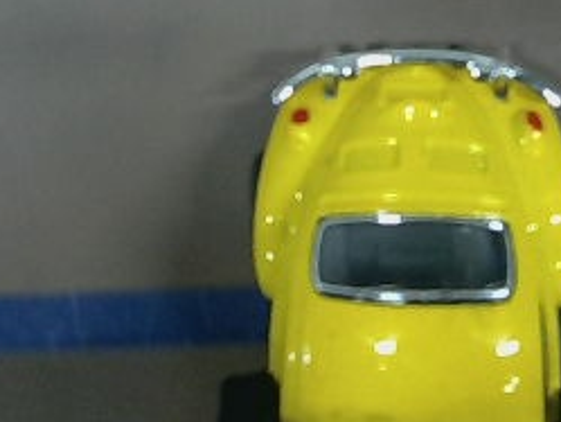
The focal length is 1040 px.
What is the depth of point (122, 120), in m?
0.159
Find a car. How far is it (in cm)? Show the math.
Position in the image: (417, 238)
Edge pixels: (271, 326), (559, 326)
Size in the image = 559 - 271 = 288 px
Real size: about 3.9 cm
Depth = focal length * real size / size in the image = 1040 * 3.9 / 288 = 14.1 cm
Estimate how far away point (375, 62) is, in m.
0.154
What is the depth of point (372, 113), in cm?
14.5
